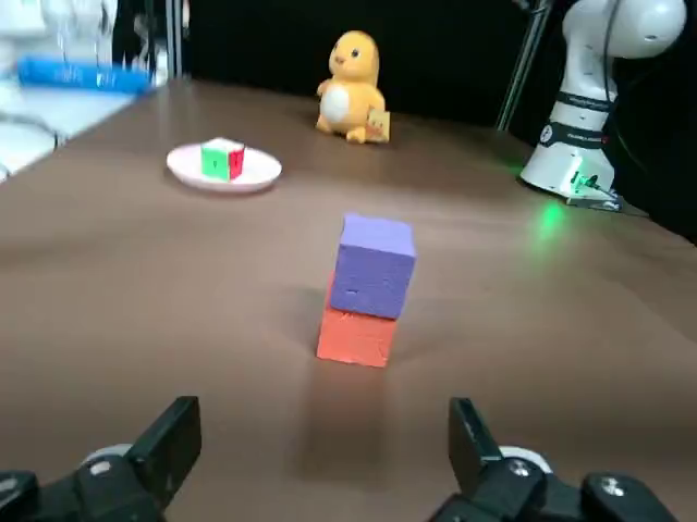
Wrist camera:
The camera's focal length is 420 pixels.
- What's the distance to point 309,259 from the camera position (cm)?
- 53.0 centimeters
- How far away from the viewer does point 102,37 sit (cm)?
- 117.1 centimeters
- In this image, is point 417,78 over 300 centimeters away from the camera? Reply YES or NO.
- NO
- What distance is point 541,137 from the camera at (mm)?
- 951 millimeters
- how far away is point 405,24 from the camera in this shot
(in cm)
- 135.9 centimeters
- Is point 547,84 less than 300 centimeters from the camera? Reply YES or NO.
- YES
